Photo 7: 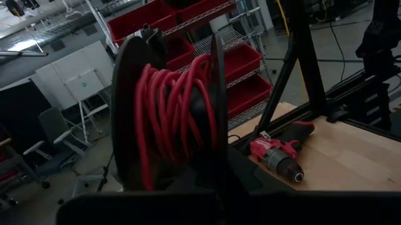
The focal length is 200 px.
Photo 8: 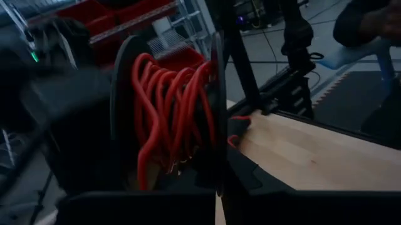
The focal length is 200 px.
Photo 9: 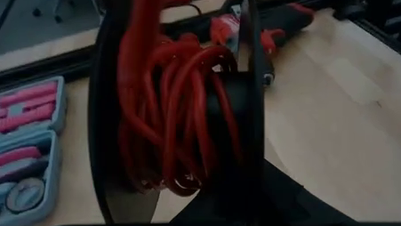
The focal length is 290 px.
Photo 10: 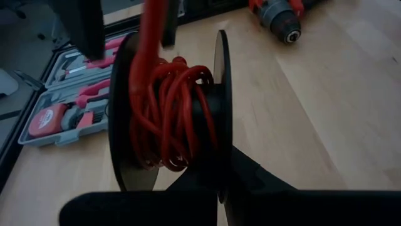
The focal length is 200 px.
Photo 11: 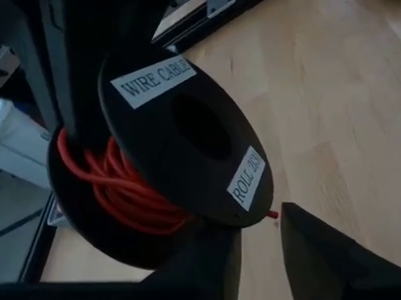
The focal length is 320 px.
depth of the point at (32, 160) 2.40 metres.
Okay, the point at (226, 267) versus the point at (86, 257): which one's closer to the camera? The point at (226, 267).
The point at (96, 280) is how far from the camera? 0.36 metres.
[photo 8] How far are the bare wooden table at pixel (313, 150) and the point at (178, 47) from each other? 1.81 metres.
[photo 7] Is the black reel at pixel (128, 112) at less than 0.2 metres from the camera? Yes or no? Yes.
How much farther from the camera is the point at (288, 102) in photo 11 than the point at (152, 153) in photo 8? 0.22 metres.
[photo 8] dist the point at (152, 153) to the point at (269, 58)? 3.42 metres.
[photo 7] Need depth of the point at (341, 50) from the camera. 2.91 metres.
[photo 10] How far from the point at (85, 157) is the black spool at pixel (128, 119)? 0.28 metres.
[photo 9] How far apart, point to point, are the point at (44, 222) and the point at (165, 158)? 0.30 metres.
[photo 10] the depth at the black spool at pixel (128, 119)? 0.09 metres.
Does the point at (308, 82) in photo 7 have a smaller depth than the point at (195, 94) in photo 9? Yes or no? No.
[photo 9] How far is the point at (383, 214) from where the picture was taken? 0.25 metres.
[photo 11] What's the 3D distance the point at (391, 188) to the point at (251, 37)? 0.30 metres.
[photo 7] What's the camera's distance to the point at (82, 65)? 4.40 metres.
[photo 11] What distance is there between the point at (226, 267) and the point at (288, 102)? 0.27 metres.
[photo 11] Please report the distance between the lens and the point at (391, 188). 0.20 metres.
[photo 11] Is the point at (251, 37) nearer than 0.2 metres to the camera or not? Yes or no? No.
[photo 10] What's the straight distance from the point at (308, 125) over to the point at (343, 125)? 0.04 metres.
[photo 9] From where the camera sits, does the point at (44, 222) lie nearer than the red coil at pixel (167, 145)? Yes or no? No.
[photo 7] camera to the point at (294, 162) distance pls 0.43 metres.
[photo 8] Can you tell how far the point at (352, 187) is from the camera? 0.32 metres.
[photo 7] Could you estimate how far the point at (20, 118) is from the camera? 3.34 metres.
